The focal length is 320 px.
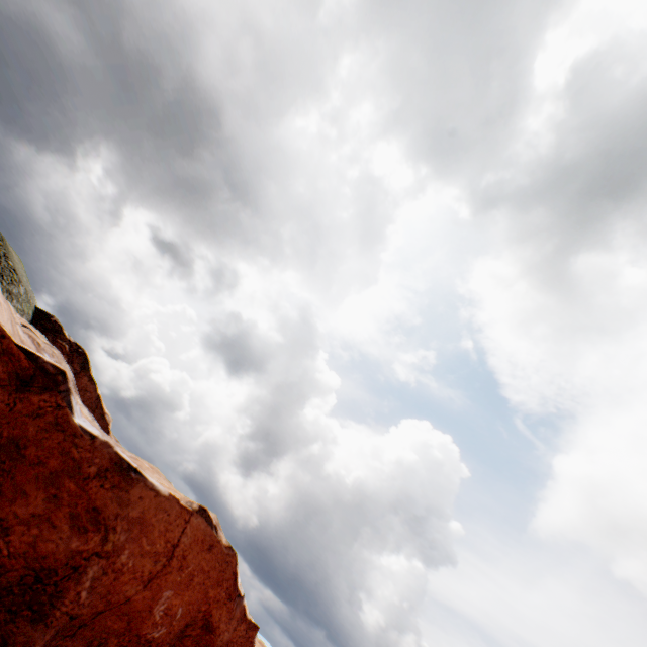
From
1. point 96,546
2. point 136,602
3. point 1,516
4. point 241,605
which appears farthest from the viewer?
point 241,605

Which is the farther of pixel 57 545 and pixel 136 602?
pixel 136 602

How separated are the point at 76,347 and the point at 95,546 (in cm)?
5158

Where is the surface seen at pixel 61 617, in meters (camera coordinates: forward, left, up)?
(11.50, 9.33, -10.44)

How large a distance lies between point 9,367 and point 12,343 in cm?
92

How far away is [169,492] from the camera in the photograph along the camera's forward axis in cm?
1380

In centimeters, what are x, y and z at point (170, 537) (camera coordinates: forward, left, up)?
(1395, 661, -922)

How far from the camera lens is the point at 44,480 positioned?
448 inches

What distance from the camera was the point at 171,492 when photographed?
48.1 ft

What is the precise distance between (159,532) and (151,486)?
7.32 ft

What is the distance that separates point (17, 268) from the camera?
50.0 m

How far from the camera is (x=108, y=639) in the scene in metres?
13.1

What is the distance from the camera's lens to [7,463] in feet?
36.9

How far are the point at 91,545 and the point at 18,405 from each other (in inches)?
225

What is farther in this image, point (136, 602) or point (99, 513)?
point (136, 602)

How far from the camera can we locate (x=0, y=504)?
432 inches

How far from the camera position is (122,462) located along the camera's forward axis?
12.4 metres

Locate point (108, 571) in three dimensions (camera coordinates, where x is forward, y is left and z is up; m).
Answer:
(12.30, 8.17, -9.43)

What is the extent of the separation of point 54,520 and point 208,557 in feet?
24.4

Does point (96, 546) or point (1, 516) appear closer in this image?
point (1, 516)

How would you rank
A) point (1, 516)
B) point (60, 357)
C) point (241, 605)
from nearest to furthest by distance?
point (1, 516), point (241, 605), point (60, 357)

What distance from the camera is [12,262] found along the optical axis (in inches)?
1827

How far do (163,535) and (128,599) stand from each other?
102 inches
